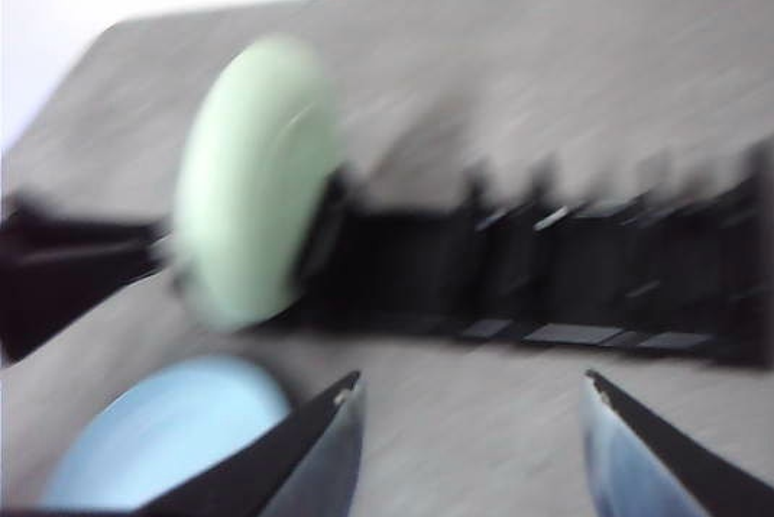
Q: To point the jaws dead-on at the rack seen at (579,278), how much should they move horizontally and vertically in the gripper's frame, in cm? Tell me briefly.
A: Shift 7.3 cm right and 10.0 cm down.
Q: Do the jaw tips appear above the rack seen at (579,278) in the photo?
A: No.
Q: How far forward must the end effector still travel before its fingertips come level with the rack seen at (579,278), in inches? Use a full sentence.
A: The approach depth from the fingertips to the rack seen at (579,278) is about 11.7 in.
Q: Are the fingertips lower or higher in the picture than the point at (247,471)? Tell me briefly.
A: In the picture, the fingertips appear higher than the point at (247,471).
